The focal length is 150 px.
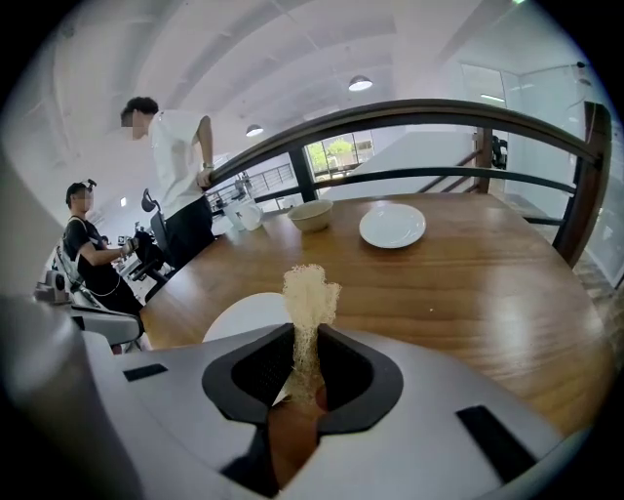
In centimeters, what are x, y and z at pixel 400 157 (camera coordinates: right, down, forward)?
(101.6, -106.5, 134.5)

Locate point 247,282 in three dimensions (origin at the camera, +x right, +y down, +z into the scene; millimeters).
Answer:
(-119, 57, 267)

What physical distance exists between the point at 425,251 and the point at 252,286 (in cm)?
30.0

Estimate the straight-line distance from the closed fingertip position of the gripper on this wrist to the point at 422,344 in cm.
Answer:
12.3

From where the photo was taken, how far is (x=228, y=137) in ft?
10.357

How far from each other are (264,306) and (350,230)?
225 millimetres

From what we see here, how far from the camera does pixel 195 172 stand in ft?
2.111

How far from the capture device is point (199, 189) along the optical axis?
706 millimetres

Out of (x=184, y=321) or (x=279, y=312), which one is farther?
(x=184, y=321)

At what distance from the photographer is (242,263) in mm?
333

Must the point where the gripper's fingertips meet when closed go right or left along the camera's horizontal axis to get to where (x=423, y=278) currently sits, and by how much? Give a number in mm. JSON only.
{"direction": "right", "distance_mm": 158}

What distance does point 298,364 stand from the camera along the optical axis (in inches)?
3.77

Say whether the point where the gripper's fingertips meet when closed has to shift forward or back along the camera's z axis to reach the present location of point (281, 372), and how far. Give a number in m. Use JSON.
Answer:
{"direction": "back", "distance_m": 0.023}

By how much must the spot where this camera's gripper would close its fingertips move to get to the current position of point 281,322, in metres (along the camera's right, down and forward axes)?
(-0.029, 0.036, 0.069)

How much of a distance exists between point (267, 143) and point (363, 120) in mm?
355

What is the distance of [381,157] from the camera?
55.82 inches

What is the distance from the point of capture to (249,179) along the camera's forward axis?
13.932 feet

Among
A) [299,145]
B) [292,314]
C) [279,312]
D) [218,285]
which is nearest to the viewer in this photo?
[292,314]

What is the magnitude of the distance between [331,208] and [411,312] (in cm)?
25.6

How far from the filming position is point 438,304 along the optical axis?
0.134 m

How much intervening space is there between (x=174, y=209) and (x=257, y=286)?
2.744 feet

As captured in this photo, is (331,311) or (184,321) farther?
(184,321)

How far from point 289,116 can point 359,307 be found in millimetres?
5291

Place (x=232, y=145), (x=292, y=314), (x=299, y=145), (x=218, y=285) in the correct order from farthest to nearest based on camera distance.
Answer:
(x=232, y=145)
(x=299, y=145)
(x=218, y=285)
(x=292, y=314)

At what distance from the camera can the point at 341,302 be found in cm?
18.2

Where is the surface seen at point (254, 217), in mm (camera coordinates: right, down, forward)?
(-182, -118, 470)
